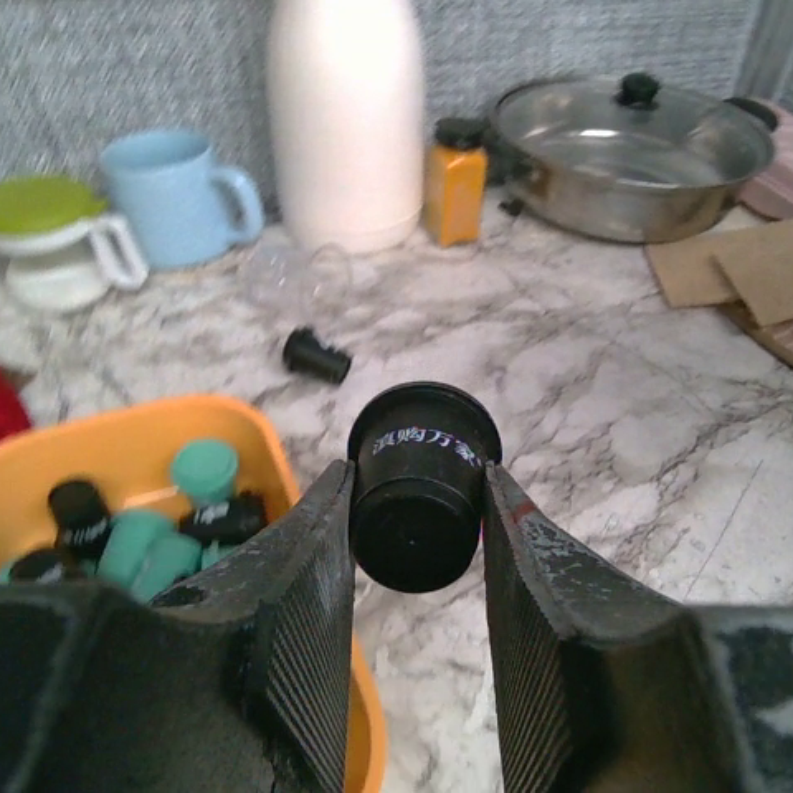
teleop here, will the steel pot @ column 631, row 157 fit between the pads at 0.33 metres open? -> yes
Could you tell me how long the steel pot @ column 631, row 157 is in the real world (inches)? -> 9.9 inches
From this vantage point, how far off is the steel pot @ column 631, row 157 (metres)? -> 0.683 metres
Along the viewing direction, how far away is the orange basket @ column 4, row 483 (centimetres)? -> 33.1 centimetres
